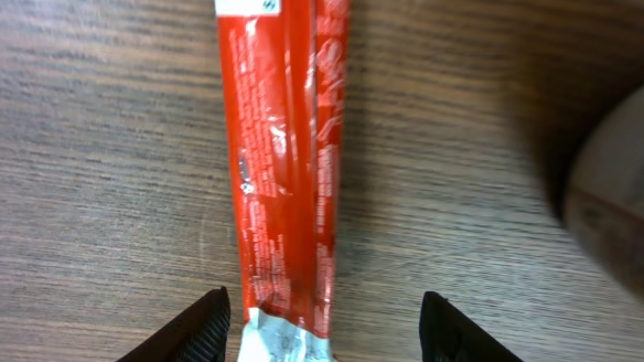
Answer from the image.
Operator: Not the pixel distance, the real one: how far is the point at (587, 94) from the point at (621, 209)?
Robot: 3.5 cm.
Operator: Not the pixel distance, the real one: how far is the point at (62, 234) from the point at (61, 202)?
Robot: 1.1 cm.
Operator: Not the pixel distance, the real one: how far is the point at (45, 121) from the point at (43, 222)?
Robot: 3.2 cm.
Operator: From where the camera sits, does the point at (61, 202) lie nearer than the point at (621, 209)? True or false?
Robot: False.
Operator: Say the depth of the point at (62, 234).
Robot: 10.7 cm.
Operator: For the point at (45, 121) and the point at (169, 289), which is farther from the camera?
Robot: The point at (169, 289).
Operator: Where along the depth axis is the point at (43, 222), counting from the camera?
Robot: 10.5 cm.
Operator: So is the point at (587, 94) further from the camera than 4 cm, would you say? True or false?
Robot: True.
